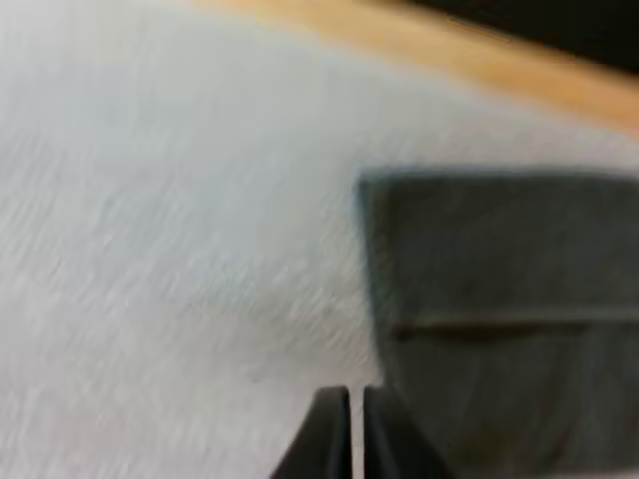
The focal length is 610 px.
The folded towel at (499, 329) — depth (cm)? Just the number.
35.7
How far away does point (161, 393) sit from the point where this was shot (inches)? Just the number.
12.5
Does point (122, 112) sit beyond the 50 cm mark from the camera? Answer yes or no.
No.
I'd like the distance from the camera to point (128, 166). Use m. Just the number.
0.354
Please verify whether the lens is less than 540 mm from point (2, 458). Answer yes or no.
Yes.
